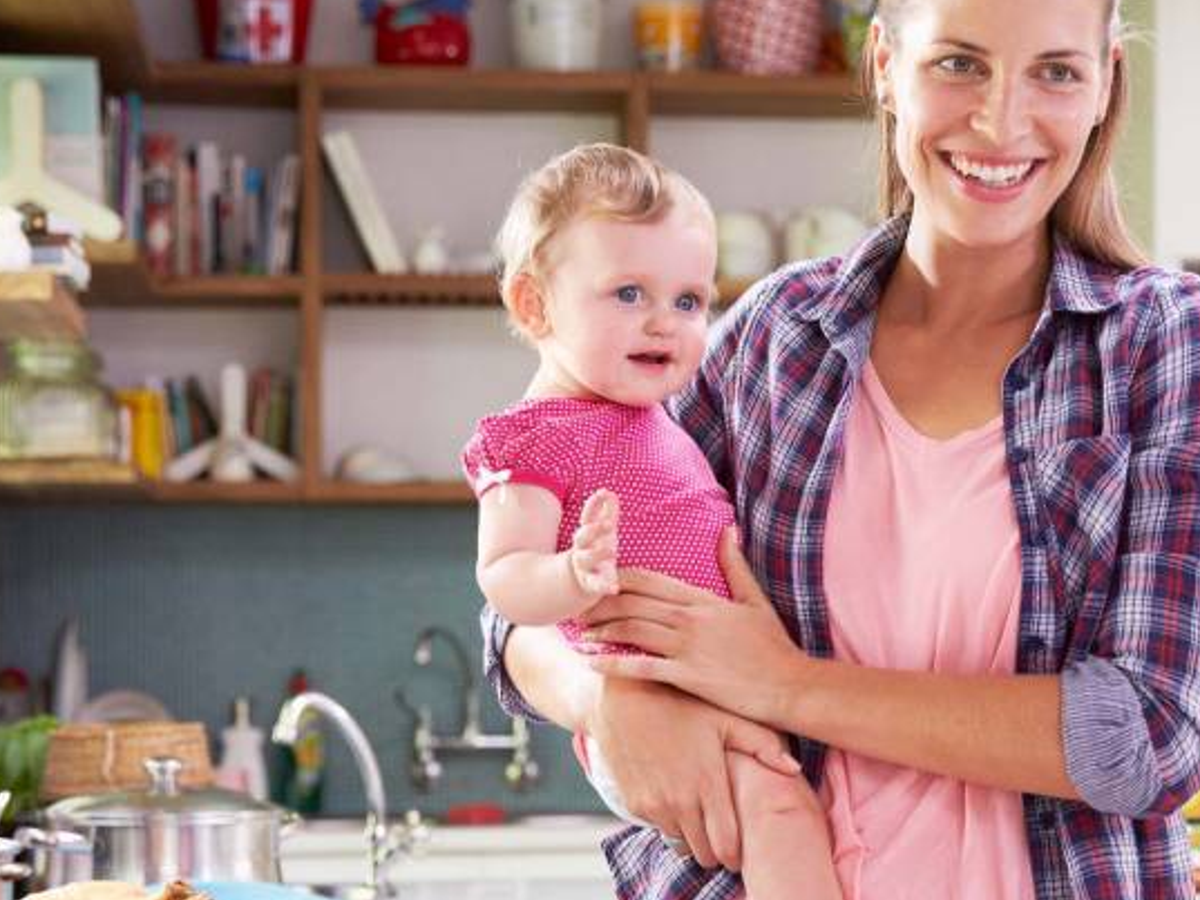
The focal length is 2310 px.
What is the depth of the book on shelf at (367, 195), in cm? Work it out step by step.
Endpoints: (330, 129), (394, 274)
Real size ≈ 30.8 cm
Apparent size = √((394 - 330)² + (274 - 129)²) = 158 px
Distance = focal length × real size / apparent size = 2310 × 30.8 / 158 = 450.3 cm
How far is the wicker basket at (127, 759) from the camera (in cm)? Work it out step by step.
Endpoints: (45, 761), (212, 751)
Real size ≈ 24.2 cm
Apparent size = √((212 - 45)² + (761 - 751)²) = 167 px
Distance = focal length × real size / apparent size = 2310 × 24.2 / 167 = 334.7 cm
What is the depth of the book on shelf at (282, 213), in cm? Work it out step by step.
Endpoints: (288, 154), (278, 275)
Real size ≈ 23.4 cm
Apparent size = √((288 - 278)² + (275 - 154)²) = 121 px
Distance = focal length × real size / apparent size = 2310 × 23.4 / 121 = 446.7 cm
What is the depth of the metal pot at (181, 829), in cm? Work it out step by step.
Endpoints: (44, 818), (286, 818)
Real size ≈ 28.7 cm
Apparent size = 286 - 44 = 242 px
Distance = focal length × real size / apparent size = 2310 × 28.7 / 242 = 274.0 cm
